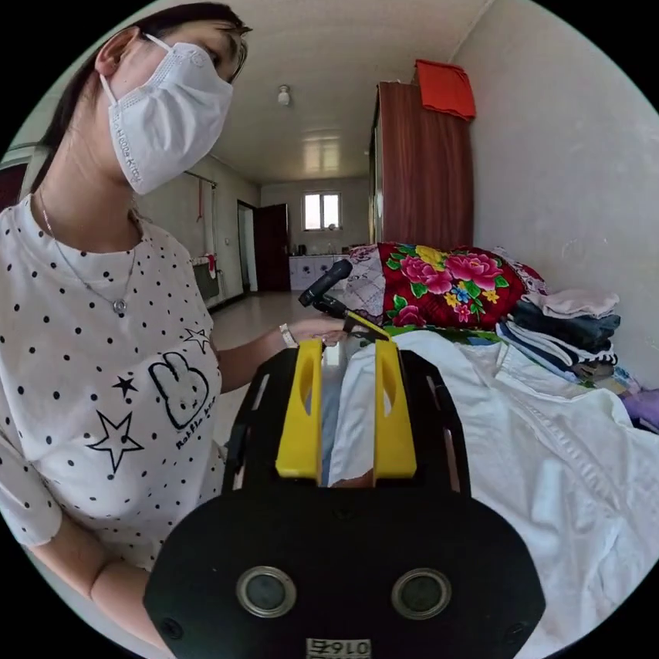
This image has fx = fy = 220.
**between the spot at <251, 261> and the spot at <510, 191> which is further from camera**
The spot at <251, 261>.

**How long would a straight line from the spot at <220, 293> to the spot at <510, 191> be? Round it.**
4.1 metres.

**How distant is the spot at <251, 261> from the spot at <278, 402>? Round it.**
5.3 metres.

